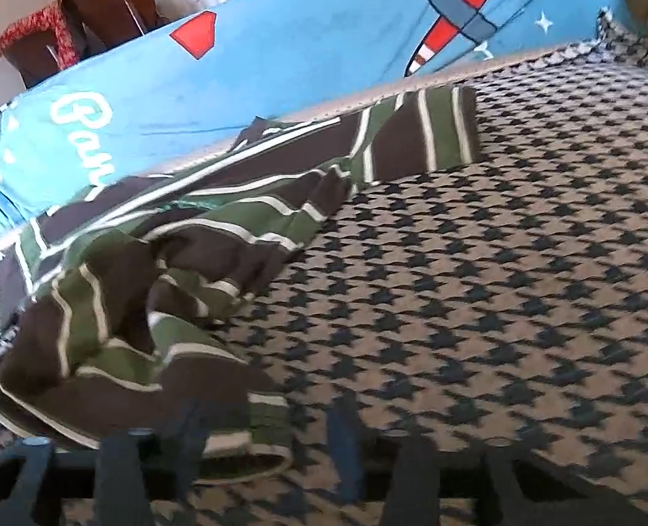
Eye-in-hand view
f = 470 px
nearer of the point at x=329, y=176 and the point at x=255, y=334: point at x=255, y=334
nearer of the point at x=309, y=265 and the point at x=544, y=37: point at x=309, y=265
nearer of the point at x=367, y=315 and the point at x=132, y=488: point at x=132, y=488
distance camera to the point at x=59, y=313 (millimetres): 283
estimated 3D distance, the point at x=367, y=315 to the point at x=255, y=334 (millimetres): 65
